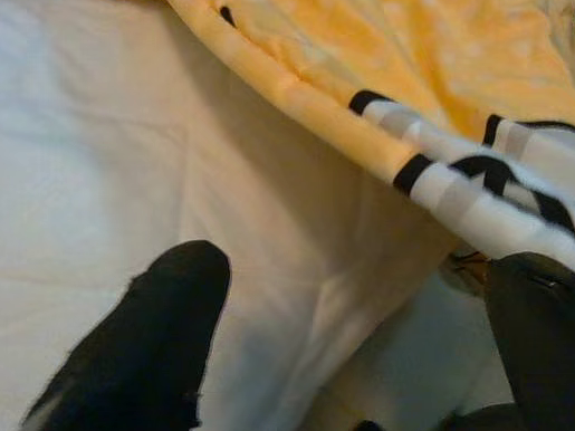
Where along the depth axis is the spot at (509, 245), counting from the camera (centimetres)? 11.4
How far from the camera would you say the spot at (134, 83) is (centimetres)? 29.8
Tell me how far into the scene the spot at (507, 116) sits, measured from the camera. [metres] 0.220
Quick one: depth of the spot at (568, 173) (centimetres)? 18.9
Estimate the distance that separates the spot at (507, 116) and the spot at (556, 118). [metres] 0.029
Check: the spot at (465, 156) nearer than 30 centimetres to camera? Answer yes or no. Yes
